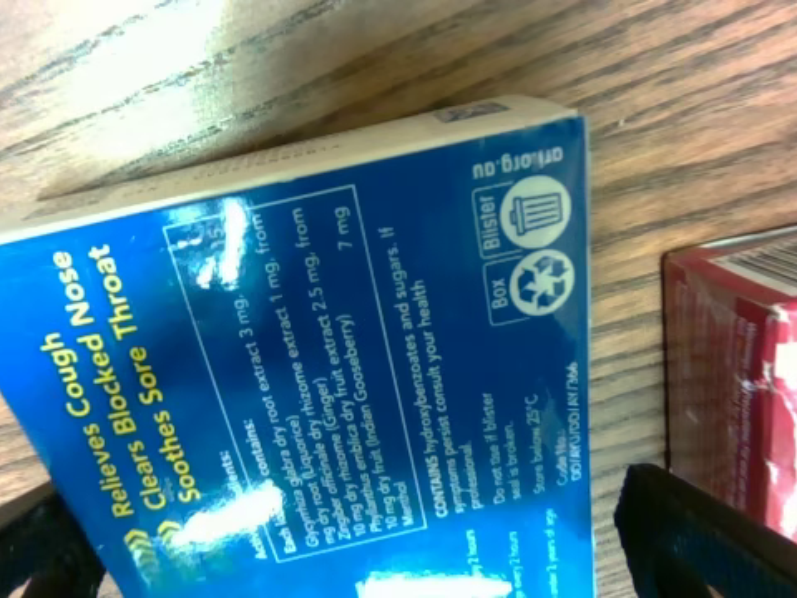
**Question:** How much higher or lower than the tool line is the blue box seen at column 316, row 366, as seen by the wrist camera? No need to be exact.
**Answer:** Go 3 cm up.

